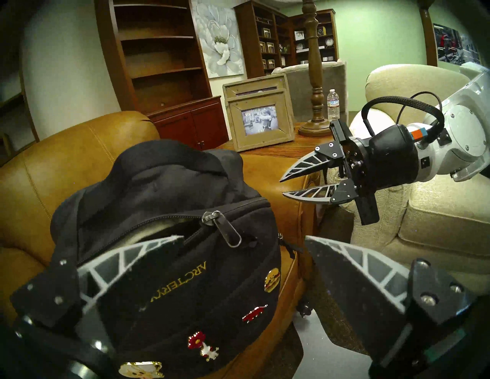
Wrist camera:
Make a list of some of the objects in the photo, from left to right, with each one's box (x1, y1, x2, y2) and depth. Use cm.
1. black backpack: [11, 140, 282, 379], 13.7 cm
2. wooden bookcase: [95, 0, 228, 149], 161.2 cm
3. red enamel pin: [188, 331, 219, 361], 14.3 cm
4. white flower painting: [192, 0, 244, 78], 221.6 cm
5. wooden picture frame: [223, 74, 294, 152], 87.0 cm
6. wooden bookcase: [234, 1, 295, 79], 259.4 cm
7. red enamel pin: [242, 304, 268, 323], 18.8 cm
8. beige armchair: [272, 60, 348, 123], 150.6 cm
9. wooden bookcase: [289, 9, 338, 64], 291.3 cm
10. wooden lamp: [298, 0, 332, 137], 88.9 cm
11. clear plastic water bottle: [327, 89, 340, 121], 91.7 cm

